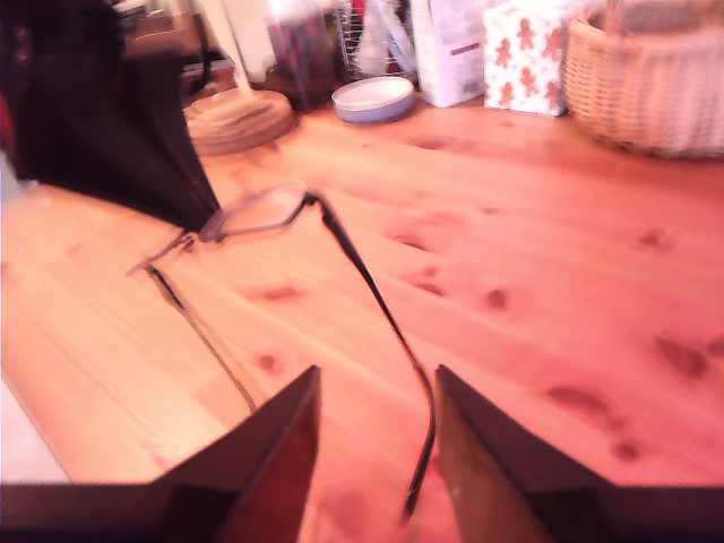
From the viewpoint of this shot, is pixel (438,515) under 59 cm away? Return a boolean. true
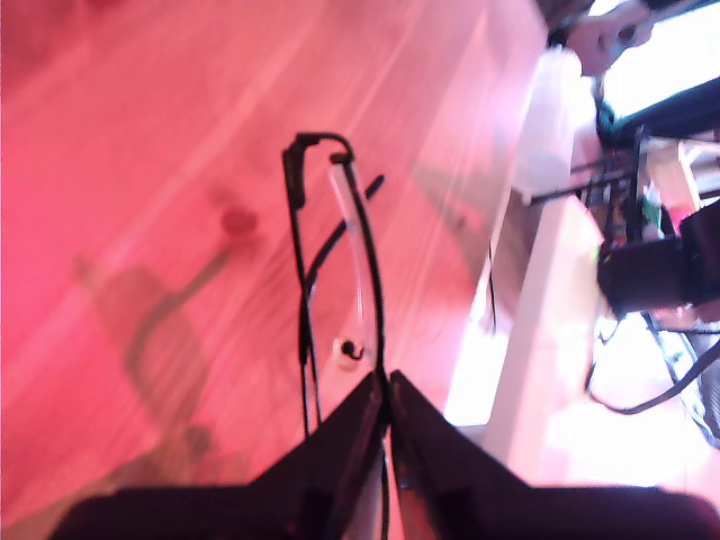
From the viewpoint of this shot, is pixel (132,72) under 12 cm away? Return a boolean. false
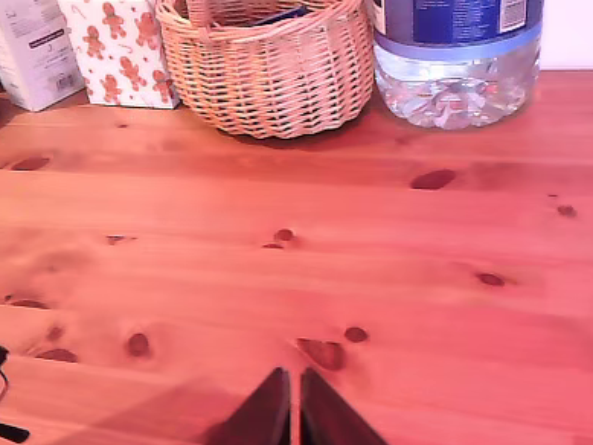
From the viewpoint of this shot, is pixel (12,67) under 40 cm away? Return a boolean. false
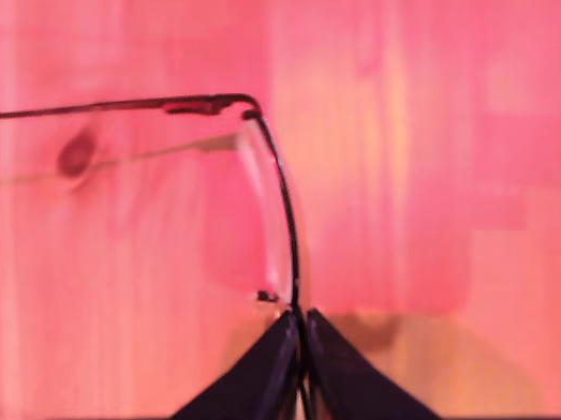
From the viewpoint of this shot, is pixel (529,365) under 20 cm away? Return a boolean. true
